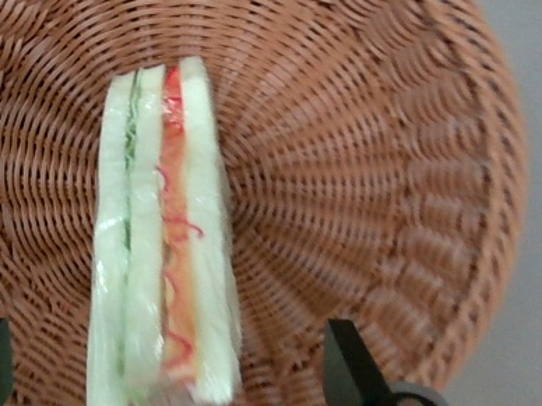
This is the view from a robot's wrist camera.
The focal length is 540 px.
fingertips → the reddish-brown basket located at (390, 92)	17 cm.
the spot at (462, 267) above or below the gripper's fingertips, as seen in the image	Above.
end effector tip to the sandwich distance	4 cm.
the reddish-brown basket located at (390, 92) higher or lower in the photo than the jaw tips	Higher.
